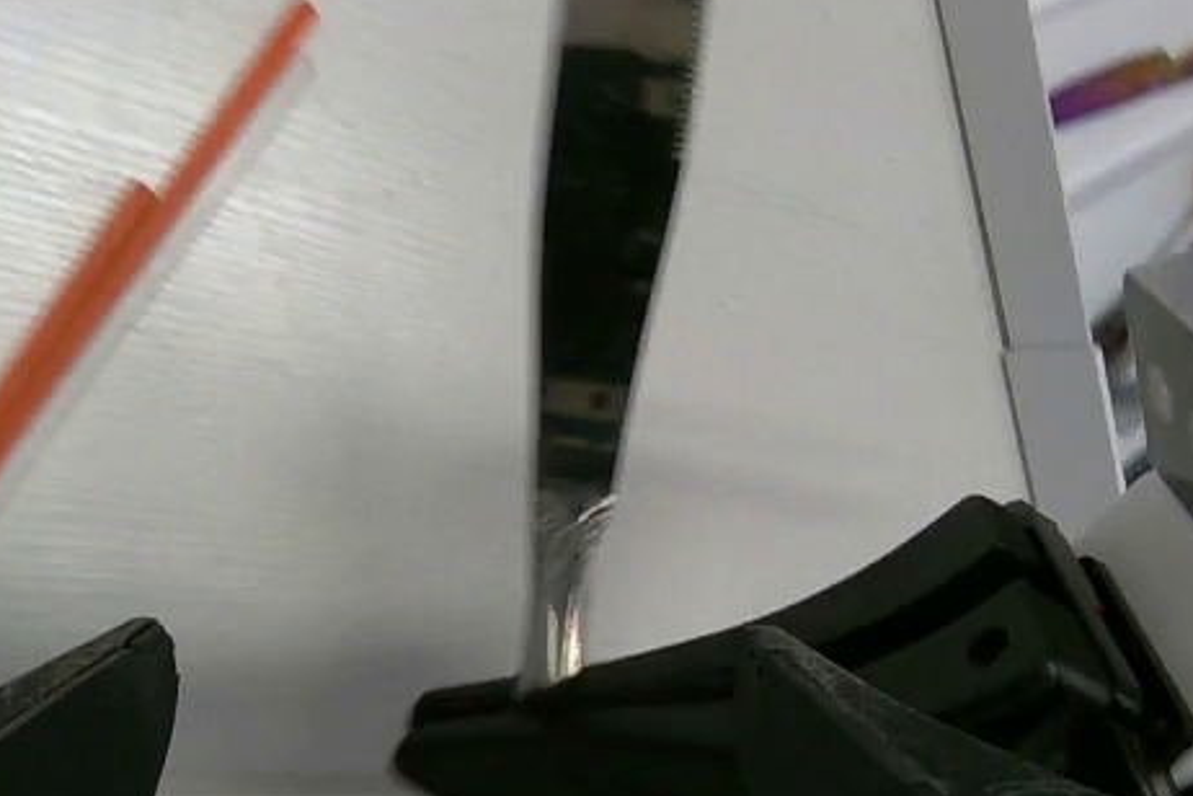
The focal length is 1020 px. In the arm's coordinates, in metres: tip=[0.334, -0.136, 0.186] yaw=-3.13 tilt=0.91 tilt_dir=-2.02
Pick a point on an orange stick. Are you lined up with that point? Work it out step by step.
Orange stick: at (135, 226)
Going straight down, the gripper lands at: (187, 538)
Offset right in the picture ≈ -0.014 m
Offset up in the picture ≈ 0.087 m
Picture right, in the arm's axes = (cos(yaw), sin(yaw)) = (cos(-3.13), sin(-3.13)) = (-1.000, -0.012)
Picture up, in the arm's axes = (-sin(yaw), cos(yaw)) = (0.012, -1.000)
Move = offset right * picture right + offset up * picture up = -0.014 * (-1.000, -0.012) + 0.087 * (0.012, -1.000) = (0.015, -0.087) m
Target = tip + move = (0.334, -0.136) + (0.015, -0.087) = (0.349, -0.223) m
Length of the move = sqrt(0.015^2 + (-0.087)^2) = 0.088 m
Lined up (within 0.02 m)? 0.088 >= 0.02, so no
